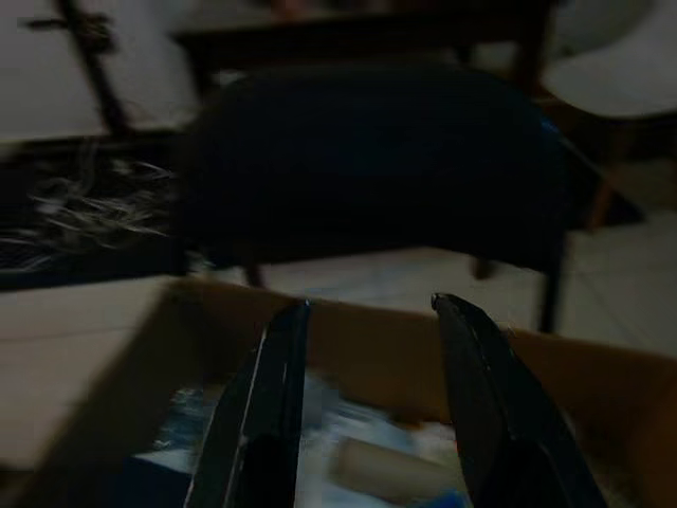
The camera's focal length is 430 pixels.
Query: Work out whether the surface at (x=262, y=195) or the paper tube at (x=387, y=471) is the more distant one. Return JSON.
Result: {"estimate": "surface at (x=262, y=195)"}
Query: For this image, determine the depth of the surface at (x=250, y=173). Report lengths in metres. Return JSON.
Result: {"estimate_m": 0.464}
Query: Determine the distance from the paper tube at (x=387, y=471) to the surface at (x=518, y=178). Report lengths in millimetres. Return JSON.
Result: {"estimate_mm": 292}
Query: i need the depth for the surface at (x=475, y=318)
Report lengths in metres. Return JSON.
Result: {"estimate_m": 0.092}
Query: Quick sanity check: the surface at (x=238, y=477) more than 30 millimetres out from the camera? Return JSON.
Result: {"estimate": true}
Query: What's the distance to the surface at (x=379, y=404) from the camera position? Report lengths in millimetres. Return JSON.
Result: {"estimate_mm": 461}
